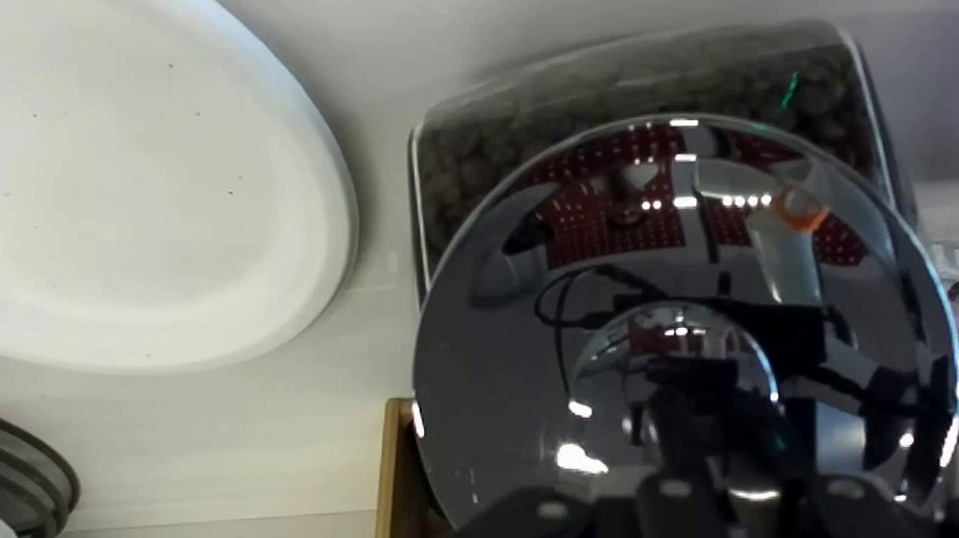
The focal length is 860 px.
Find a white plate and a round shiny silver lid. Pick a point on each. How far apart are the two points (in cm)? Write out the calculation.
White plate: pixel (75, 191), depth ≈ 33.8 cm
Round shiny silver lid: pixel (682, 261), depth ≈ 19.7 cm
Gap across the image ≈ 22.2 cm
Depth gap = 33.8 - 19.7 = 14.1 cm
Straight-line distance = √(gap across the image² + depth gap²) = √(22.2² + 14.1²) = 26.3 cm
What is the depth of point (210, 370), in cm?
43.7
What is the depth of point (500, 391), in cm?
20.4
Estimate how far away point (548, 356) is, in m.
0.20
